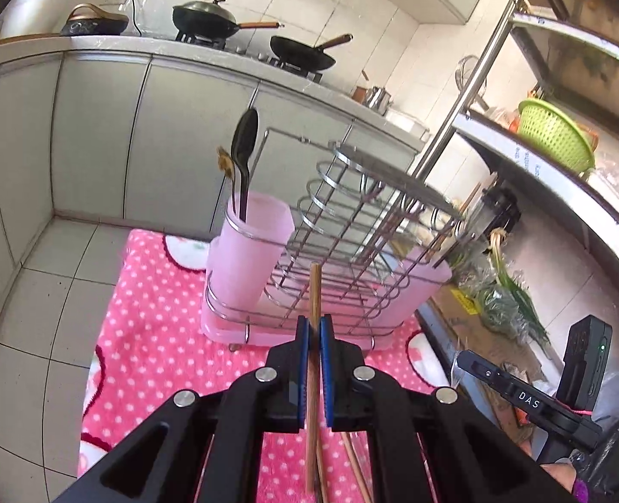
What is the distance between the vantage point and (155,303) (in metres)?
0.28

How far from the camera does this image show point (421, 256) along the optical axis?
252 mm

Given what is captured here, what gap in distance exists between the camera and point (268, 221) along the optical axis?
229 mm

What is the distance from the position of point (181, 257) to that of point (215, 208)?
737 millimetres

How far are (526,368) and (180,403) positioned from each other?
76.4 cm

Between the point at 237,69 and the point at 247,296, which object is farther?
the point at 237,69

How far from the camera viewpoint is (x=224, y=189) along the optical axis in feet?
3.24

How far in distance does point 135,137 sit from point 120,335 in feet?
2.68

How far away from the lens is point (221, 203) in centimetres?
102.4

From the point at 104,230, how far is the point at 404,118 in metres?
1.44

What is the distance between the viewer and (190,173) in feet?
2.94

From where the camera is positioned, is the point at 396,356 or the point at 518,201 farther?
the point at 518,201

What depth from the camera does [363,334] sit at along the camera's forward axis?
339 millimetres

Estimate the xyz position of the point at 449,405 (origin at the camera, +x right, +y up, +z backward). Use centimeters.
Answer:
(4.0, -4.4, -5.9)

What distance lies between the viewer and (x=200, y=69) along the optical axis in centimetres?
65.8

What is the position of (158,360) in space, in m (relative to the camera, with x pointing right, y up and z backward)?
(-0.162, -0.115, -0.231)

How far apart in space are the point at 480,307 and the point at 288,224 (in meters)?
0.56

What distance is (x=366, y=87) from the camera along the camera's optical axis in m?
1.32

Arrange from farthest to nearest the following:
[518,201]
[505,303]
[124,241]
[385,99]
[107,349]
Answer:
[385,99] > [124,241] > [518,201] > [505,303] > [107,349]

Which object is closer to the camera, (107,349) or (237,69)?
(107,349)

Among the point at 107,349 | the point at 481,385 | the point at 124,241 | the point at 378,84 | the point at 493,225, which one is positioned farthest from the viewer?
the point at 378,84

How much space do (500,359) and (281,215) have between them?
1.846ft

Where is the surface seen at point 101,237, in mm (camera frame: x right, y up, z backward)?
(-868, 62, -847)
